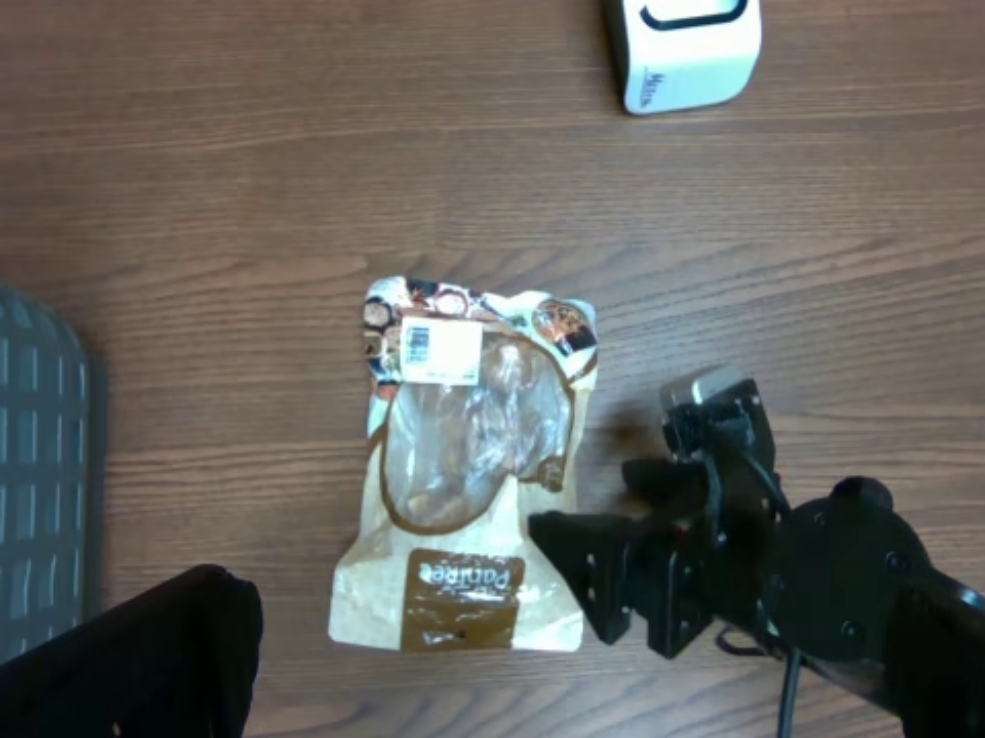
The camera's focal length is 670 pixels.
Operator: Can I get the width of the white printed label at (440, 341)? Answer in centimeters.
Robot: Around 4.8 centimeters, I'd say.
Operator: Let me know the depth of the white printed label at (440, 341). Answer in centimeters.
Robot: It's about 41.0 centimeters away.
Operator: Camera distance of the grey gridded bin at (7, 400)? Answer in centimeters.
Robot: Somewhere near 31.6 centimeters.
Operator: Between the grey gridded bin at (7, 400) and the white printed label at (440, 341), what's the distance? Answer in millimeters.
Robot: roughly 214 millimeters
